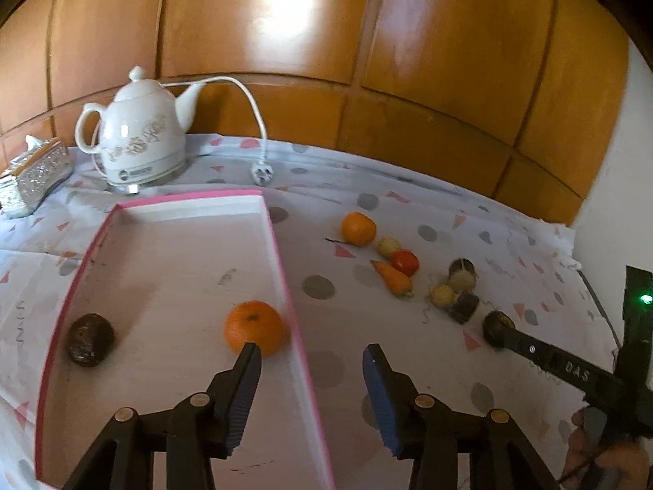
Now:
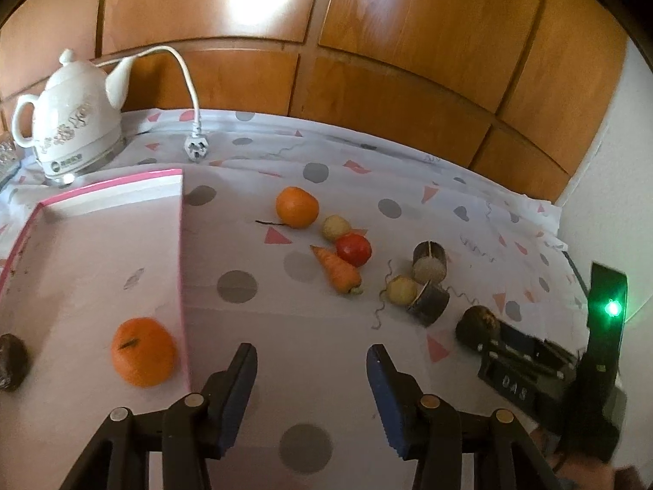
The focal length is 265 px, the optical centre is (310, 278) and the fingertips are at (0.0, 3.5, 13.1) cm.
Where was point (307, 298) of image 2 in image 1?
[372, 298]
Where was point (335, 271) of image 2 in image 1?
[392, 279]
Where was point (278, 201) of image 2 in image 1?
[344, 224]
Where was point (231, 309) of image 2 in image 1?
[316, 304]
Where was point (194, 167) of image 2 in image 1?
[265, 190]
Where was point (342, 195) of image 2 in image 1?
[389, 220]
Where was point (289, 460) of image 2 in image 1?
[369, 418]
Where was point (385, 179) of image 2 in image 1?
[422, 208]
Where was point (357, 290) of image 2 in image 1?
[410, 294]
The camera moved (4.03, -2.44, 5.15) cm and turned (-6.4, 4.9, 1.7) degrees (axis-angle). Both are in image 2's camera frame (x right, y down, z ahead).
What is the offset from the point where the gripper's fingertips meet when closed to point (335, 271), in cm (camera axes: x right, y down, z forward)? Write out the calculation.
In image 1: (392, 279)
Lens distortion: too large to triangulate
Estimated depth ≈ 20.6 cm
Right of the camera = (x - centre x) · depth / focal length = (335 - 310) · 20.6 / 265 = 1.9 cm
Down from the camera = (y - centre y) · depth / focal length = (271 - 278) · 20.6 / 265 = -0.5 cm
Offset = (right, down, depth) - fingertips = (1.9, -0.5, 20.6) - (0.0, 3.5, 13.1) = (1.9, -4.0, 7.5) cm
Would the fingertips close on that exact spot? no
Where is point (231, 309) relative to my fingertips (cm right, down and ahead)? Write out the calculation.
In image 1: (316, 304)
Lens distortion: small
Corrected for the turn = (316, 304) rotated by (6.4, -4.9, -1.7) degrees = (294, 274)
Shift in x = 294 - 231 = 63 px
Pixels from centre = 294 - 310 = -16 px
Depth = (focal length · move right - pixels from centre · move ahead) / shift = (265 · 4.03 - (-16) · 5.15) / 63 = (1067.95 - (-82.4)) / 63 = 1150.35 / 63 = 18.3 cm
Right of the camera ≈ -5.7 cm
Down from the camera ≈ 2.2 cm
Offset = (right, down, depth) - fingertips = (-5.7, 2.2, 18.3) - (0.0, 3.5, 13.1) = (-5.7, -1.3, 5.2) cm
Would the fingertips close on that exact spot? no
